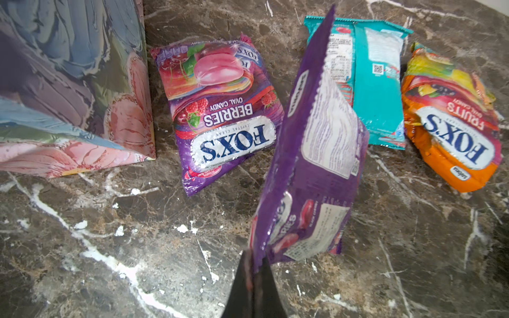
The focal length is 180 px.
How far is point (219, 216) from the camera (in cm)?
19.4
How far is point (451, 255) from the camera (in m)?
0.208
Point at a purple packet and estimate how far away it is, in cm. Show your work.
Pixel: (223, 101)
Edge pixels: (173, 121), (276, 96)
Size in pixels = sqrt((276 - 173)^2 + (121 - 96)^2) = 106 px
Physical size: about 11.6 cm
Distance from the camera = focal length * physical size / size in pixels = 180 * 11.6 / 106 = 19.7 cm
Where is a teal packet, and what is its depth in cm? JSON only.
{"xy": [364, 47], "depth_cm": 20.8}
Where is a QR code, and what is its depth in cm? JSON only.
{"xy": [377, 66], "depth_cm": 20.1}
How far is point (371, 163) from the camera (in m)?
0.221
